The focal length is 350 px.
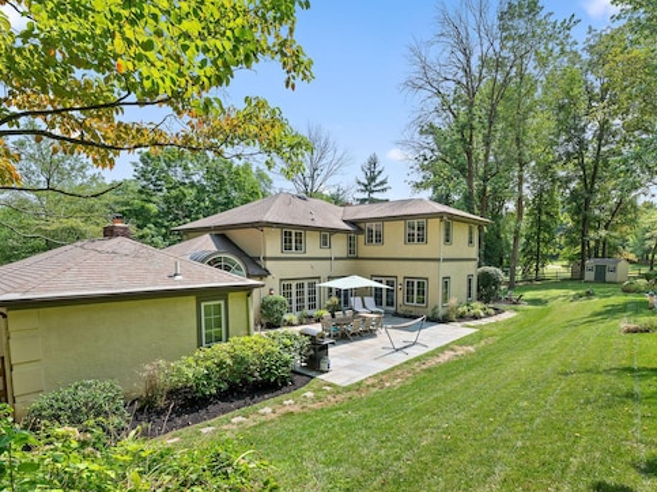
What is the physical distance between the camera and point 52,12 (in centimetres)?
273

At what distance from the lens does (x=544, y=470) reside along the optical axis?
11.2ft

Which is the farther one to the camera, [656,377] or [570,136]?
[570,136]

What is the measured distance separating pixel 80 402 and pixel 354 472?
4.72 m

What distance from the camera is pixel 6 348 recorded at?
627 centimetres

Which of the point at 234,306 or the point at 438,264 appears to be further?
the point at 438,264

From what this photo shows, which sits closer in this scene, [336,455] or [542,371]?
[336,455]

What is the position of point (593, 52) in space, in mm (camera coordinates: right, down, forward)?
(20092, -14589, 25822)

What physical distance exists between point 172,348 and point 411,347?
717cm

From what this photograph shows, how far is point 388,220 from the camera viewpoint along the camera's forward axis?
17.7 metres

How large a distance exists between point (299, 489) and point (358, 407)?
3370 mm

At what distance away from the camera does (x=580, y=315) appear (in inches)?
545

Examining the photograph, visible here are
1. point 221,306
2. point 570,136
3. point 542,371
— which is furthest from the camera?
point 570,136

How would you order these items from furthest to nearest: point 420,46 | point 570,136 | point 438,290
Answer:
point 570,136, point 420,46, point 438,290

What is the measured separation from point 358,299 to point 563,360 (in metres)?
9.04

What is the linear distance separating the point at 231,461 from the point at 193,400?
429 cm

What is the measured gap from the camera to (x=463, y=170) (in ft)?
82.4

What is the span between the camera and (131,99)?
3.55m

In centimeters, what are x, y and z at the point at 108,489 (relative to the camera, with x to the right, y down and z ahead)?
(-170, 190, 271)

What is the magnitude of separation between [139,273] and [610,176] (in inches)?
1390

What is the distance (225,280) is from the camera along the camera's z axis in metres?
8.98

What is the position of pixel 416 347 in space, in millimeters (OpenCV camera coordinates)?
(2947, 3369, 11264)

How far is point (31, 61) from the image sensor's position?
3.05 meters
